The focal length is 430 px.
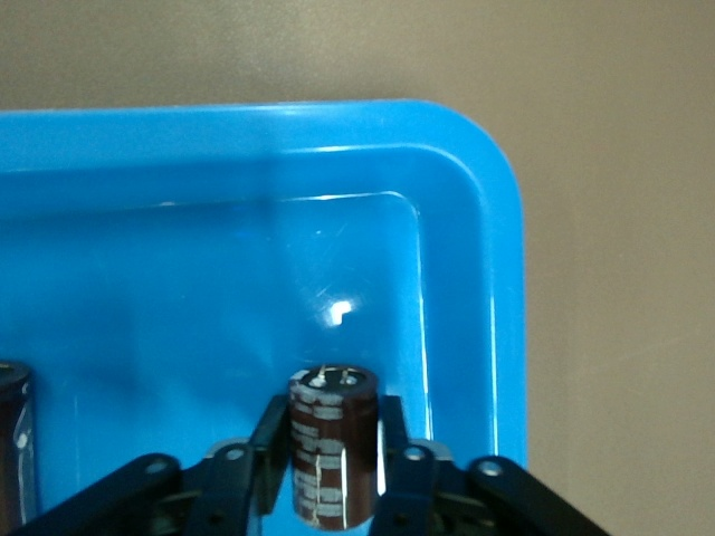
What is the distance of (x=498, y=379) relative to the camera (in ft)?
0.46

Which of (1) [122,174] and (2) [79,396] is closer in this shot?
(1) [122,174]

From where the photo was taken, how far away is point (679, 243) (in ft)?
0.62

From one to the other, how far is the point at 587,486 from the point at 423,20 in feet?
0.68

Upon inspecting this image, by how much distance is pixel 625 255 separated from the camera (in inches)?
7.17

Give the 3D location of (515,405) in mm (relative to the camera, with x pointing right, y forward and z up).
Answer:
(51, 143, -44)

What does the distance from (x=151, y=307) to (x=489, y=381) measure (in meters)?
0.11

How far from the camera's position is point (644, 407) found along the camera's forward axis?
0.641 ft

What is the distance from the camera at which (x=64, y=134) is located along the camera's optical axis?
10.2cm

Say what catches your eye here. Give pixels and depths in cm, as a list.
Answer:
- dark brown electrolytic capacitor [333, 469]: 13.2 cm

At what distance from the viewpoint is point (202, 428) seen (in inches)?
5.90

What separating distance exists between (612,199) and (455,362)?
97mm

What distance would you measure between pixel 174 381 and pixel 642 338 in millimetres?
193

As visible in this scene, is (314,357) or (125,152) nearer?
(125,152)

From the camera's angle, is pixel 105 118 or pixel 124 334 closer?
pixel 105 118

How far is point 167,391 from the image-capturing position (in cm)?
14.6

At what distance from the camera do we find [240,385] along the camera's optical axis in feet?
0.50

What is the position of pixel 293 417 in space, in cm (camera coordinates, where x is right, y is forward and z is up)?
(-2.1, 13.7, -4.6)
